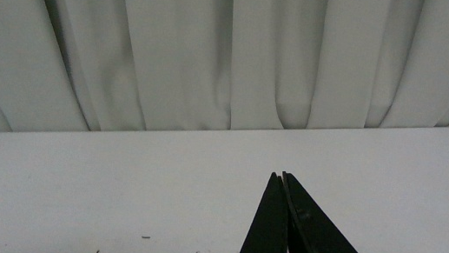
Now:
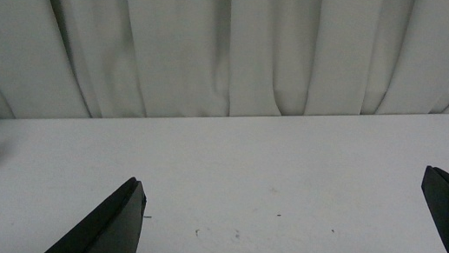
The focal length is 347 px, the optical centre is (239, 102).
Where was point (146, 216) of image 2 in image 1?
[144, 237]
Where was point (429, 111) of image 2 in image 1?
[435, 125]
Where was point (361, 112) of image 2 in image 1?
[365, 126]
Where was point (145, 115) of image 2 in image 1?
[145, 128]
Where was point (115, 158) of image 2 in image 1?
[113, 174]
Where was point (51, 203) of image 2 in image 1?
[47, 221]
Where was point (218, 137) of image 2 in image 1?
[219, 152]
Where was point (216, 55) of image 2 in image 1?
[217, 68]
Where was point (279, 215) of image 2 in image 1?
hidden
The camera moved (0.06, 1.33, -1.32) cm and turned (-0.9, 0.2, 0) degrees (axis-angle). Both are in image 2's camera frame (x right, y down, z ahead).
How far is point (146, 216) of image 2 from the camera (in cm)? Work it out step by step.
In image 1: (144, 237)
Lens distortion: small
Corrected for the turn = (144, 237) rotated by (0.9, -0.2, 0) degrees = (143, 231)
Shift in y = 231 - 216 = 15 px
Pixels from centre = 231 - 102 = 129 px
Depth = (focal length × move down - pixels from centre × move ahead) / shift = (347 × 1.33 - 129 × (-1.32)) / 15 = (461.51 - (-170.28)) / 15 = 631.79 / 15 = 42.1 cm
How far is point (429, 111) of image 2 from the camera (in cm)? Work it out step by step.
In image 1: (435, 125)
Lens distortion: small
Corrected for the turn = (435, 125) rotated by (0.9, -0.2, 0) degrees = (433, 119)
Shift in y = 119 - 111 = 8 px, too small to triangulate
Estimated depth ≈ 62.0 cm
